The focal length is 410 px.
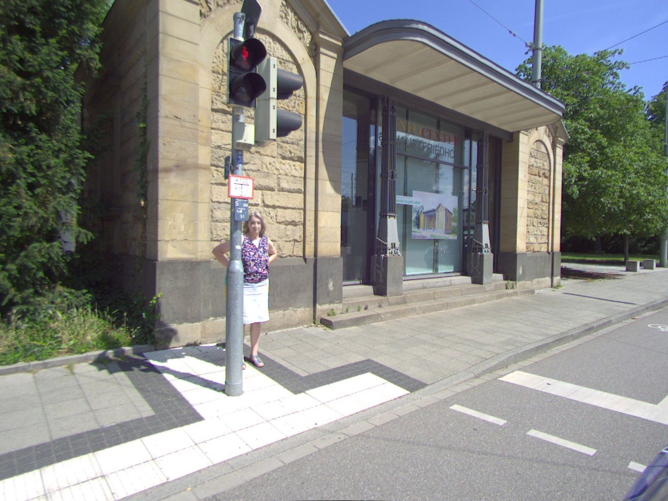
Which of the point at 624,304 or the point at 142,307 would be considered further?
the point at 624,304

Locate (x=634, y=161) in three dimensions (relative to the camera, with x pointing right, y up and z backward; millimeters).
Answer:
(10570, 2995, -14313)

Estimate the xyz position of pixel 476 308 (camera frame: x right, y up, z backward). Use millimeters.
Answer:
(2875, -1119, -8308)

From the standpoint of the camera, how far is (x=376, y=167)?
8.06 meters

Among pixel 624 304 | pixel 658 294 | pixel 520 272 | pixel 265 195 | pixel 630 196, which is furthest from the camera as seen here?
pixel 630 196

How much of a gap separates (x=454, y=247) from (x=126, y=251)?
7.39 metres

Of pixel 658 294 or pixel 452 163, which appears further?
pixel 658 294

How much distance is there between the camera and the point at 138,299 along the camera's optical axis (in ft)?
16.9

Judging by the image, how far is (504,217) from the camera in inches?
436

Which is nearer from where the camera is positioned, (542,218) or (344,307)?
(344,307)

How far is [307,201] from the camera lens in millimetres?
6391

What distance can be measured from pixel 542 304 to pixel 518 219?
264cm

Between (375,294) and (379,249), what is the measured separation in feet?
2.70

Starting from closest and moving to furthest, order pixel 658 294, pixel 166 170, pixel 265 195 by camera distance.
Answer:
1. pixel 166 170
2. pixel 265 195
3. pixel 658 294

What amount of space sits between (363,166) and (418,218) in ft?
5.31

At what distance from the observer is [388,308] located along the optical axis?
7147 mm

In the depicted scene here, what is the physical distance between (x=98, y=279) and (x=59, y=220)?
1904mm

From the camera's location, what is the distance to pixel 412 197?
883 centimetres

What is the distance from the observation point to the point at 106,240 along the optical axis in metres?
5.89

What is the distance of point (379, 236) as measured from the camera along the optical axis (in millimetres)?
7766

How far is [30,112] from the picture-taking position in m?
5.00

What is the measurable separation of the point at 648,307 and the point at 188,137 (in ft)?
34.4

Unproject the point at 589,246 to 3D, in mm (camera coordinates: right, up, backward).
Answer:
(26318, 431, -42172)
